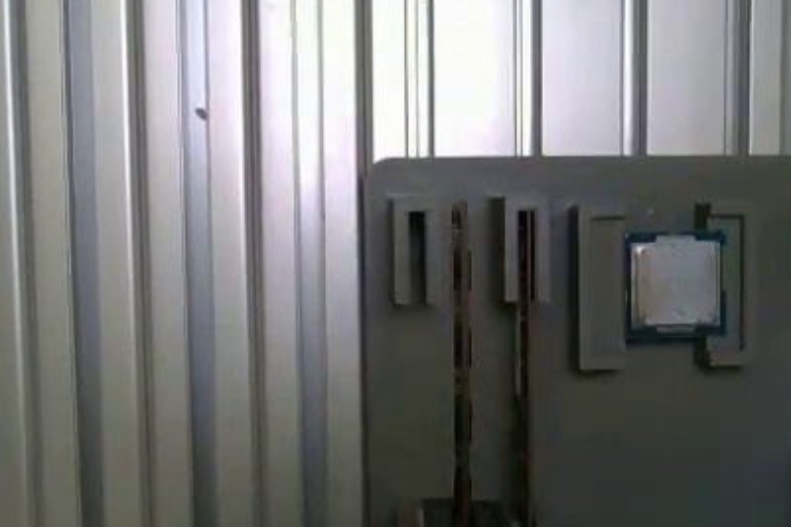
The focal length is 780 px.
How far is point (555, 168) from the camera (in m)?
0.28
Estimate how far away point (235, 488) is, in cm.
28.0
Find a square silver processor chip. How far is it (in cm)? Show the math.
Location: (673, 285)
Edges: (675, 235), (675, 332)
Size in pixels = 332 - 235 = 97 px
Physical size ≈ 3.3 cm
Depth = focal length * physical size / size in pixels = 780 * 3.3 / 97 = 26.5 cm
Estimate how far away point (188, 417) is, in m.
0.28
